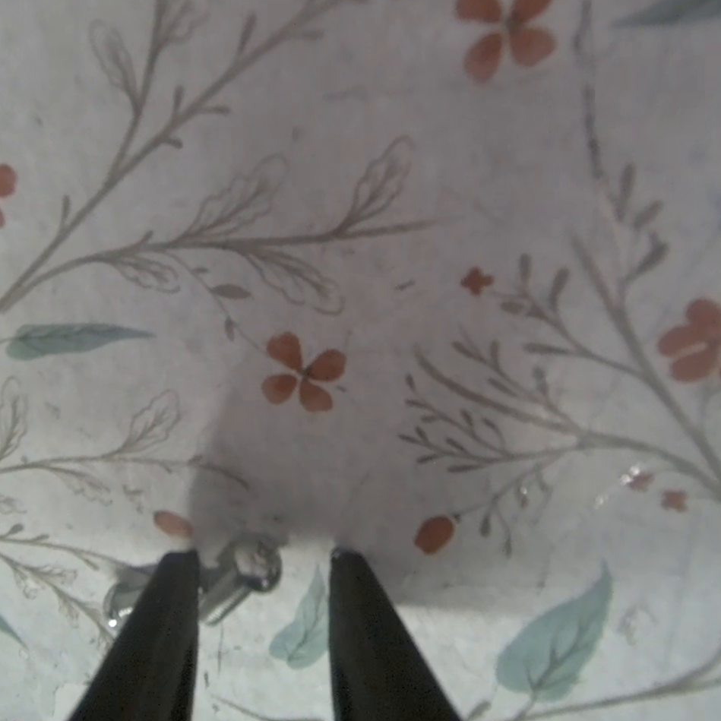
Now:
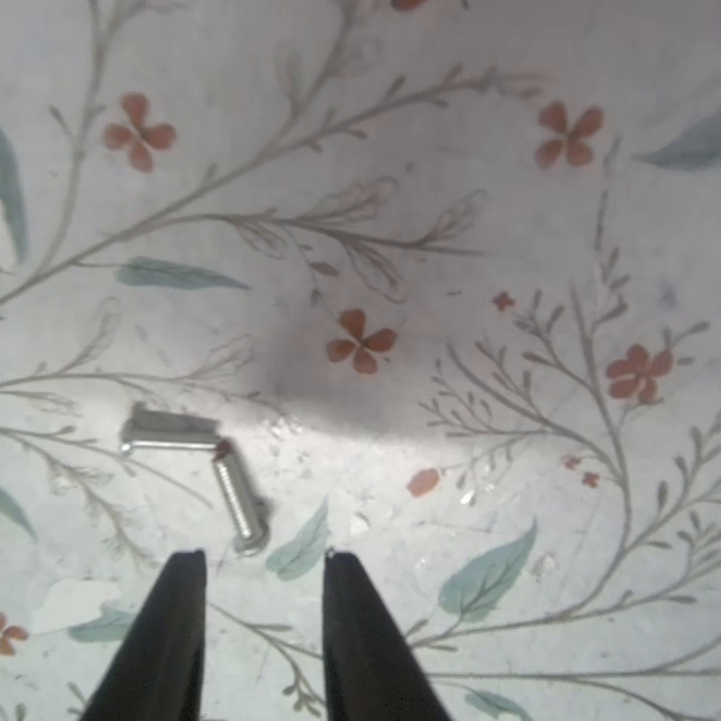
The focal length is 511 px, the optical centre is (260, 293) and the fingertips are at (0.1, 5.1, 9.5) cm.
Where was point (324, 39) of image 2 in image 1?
[141, 0]
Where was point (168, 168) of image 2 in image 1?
[20, 215]
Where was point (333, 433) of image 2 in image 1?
[302, 490]
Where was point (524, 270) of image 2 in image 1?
[495, 232]
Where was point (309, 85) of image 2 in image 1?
[142, 66]
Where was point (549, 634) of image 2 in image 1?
[667, 709]
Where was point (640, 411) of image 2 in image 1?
out of view
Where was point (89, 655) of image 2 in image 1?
out of view
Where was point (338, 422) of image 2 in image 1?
[304, 475]
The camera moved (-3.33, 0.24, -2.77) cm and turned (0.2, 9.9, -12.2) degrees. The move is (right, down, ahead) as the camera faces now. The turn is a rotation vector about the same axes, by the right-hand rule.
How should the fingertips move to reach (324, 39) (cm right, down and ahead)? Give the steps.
In image 1: (141, 0)
Lens distortion: small
With the camera's turn undone = (141, 0) rotated by (-0.2, -9.9, 12.2) degrees = (113, -40)
Shift in x = 113 - 324 = -211 px
Pixels from centre = 113 - 260 = -147 px
Depth = (focal length · move right - pixels from centre · move ahead) / shift = (511 · (-3.33) - (-147) · (-2.77)) / (-211) = (-1701.63 - 407.19) / (-211) = -2108.82 / (-211) = 10.0 cm
Right of the camera ≈ 1.2 cm
Down from the camera ≈ -4.6 cm
From the fingertips = (right, down, depth) - fingertips = (1.2, -4.6, 10.0) - (0.1, 5.1, 9.5) = (1.1, -9.7, 0.5) cm
Between the fingers? no
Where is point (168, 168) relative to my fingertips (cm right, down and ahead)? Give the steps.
In image 1: (20, 215)
Lens distortion: small
With the camera's turn undone = (20, 215) rotated by (-0.2, -9.9, 12.2) degrees = (-72, 145)
Shift in x = -72 - 168 = -240 px
Pixels from centre = -72 - 260 = -332 px
Depth = (focal length · move right - pixels from centre · move ahead) / shift = (511 · (-3.33) - (-332) · (-2.77)) / (-240) = (-1701.63 - 919.64) / (-240) = -2621.27 / (-240) = 10.9 cm
Right of the camera ≈ -2.0 cm
Down from the camera ≈ -2.5 cm
From the fingertips = (right, down, depth) - fingertips = (-2.0, -2.5, 10.9) - (0.1, 5.1, 9.5) = (-2.1, -7.6, 1.4) cm
Between the fingers? no
